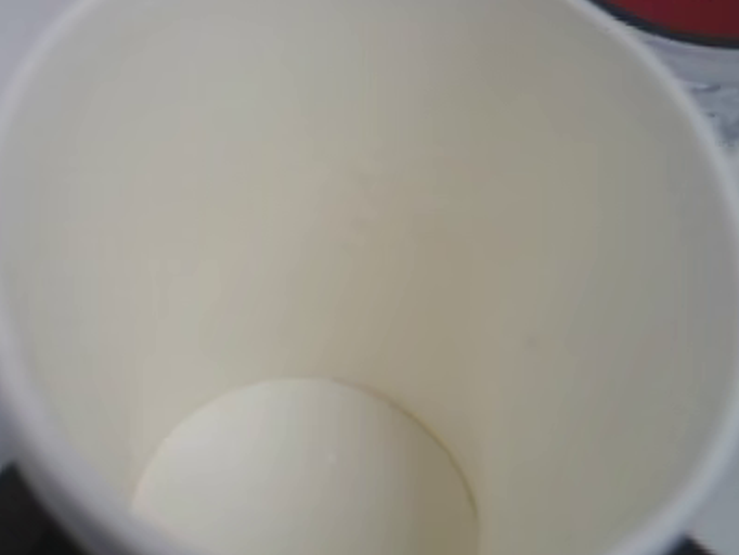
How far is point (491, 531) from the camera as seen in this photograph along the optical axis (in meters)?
0.129

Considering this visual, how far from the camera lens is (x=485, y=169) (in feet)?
0.374

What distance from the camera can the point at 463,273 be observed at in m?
0.127

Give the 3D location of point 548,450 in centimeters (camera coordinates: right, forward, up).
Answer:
(2.0, 10.8, -2.0)

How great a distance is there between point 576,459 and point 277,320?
0.056 meters

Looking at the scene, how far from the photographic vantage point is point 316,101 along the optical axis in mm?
111

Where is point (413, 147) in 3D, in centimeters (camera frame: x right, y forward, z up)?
(0.6, 11.6, 1.7)

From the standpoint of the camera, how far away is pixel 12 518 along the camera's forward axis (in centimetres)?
8.6

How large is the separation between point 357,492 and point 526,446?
0.152 feet

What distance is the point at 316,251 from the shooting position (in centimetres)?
13.3

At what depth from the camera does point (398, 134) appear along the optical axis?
11.5cm

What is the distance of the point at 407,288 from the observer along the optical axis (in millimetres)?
135

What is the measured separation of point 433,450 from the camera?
150 mm

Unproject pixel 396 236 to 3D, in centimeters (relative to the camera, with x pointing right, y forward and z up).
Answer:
(0.4, 12.9, 0.6)

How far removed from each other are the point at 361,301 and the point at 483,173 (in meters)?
0.035

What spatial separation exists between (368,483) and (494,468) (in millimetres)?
24

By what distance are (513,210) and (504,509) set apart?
1.50 inches
